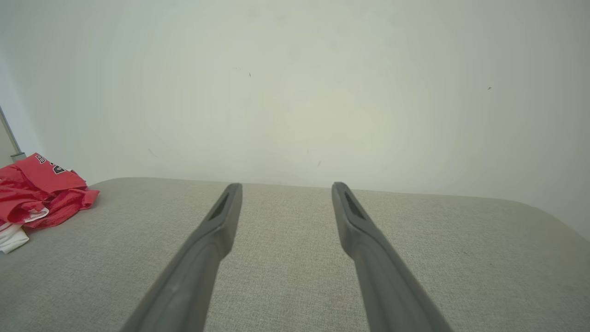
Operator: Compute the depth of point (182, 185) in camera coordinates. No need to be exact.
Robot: 51 centimetres
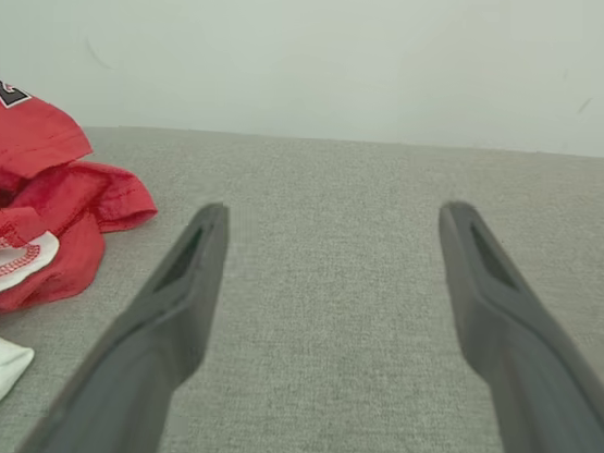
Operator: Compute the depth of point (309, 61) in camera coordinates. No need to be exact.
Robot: 58 centimetres
